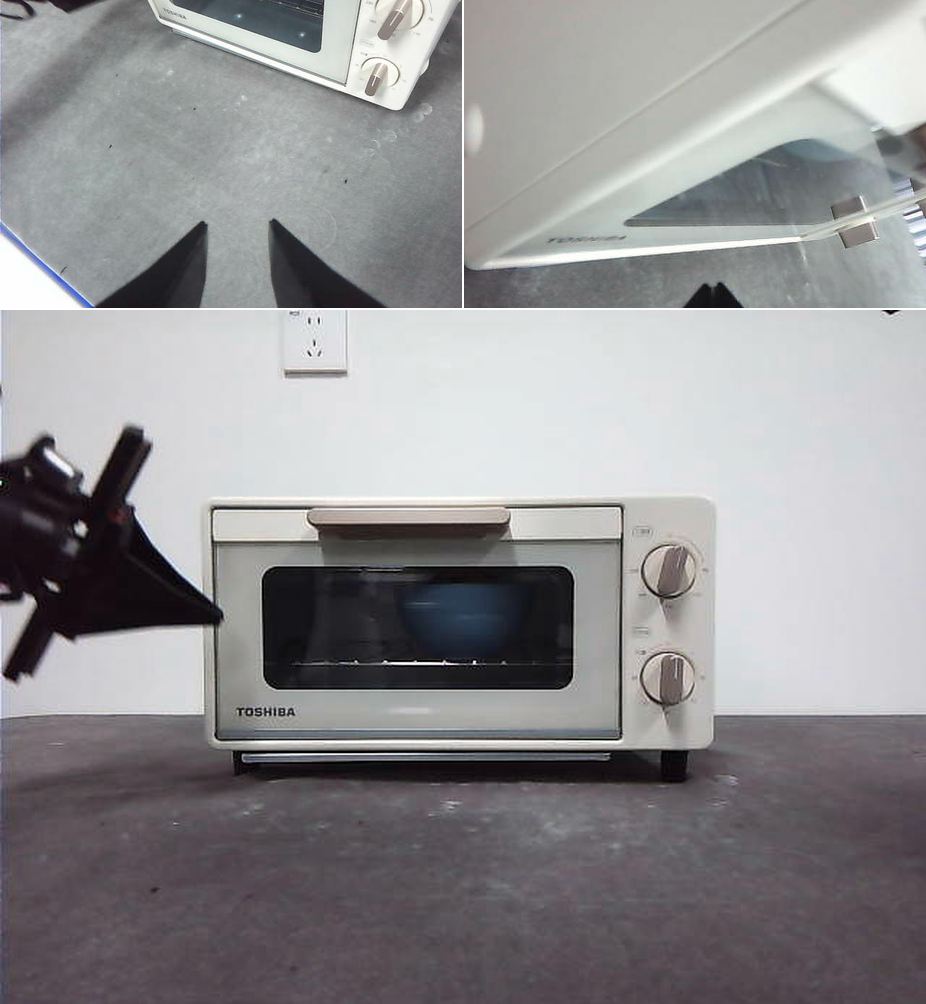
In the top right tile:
The gap between the jaw tips and the oven located at (595, 64) is about 7.5 cm.
